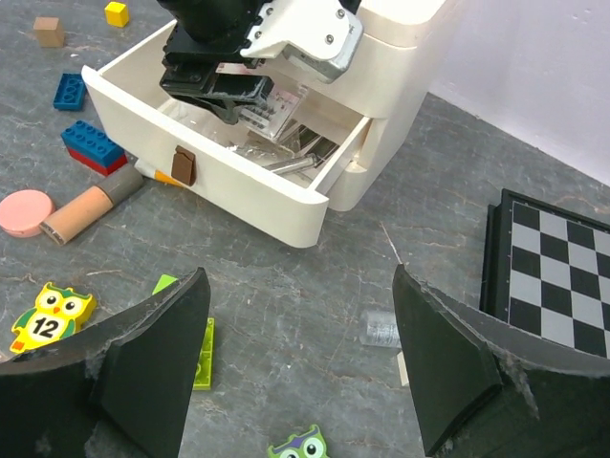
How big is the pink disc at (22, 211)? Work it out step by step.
Physical size ≈ 5.5 cm
Edge pixels: (10, 233), (36, 190)
Size in the image = √((36 - 10)² + (233 - 190)²) = 50 px
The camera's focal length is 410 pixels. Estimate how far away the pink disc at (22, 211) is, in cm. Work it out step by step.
Depth = focal length · physical size / size in the image = 410 · 5.5 / 50 = 45.1 cm
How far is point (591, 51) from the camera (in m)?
0.54
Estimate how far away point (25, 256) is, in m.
0.43
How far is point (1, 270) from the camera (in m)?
0.42
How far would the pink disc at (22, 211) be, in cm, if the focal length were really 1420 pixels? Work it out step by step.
Depth = focal length · physical size / size in the image = 1420 · 5.5 / 50 = 156.2 cm
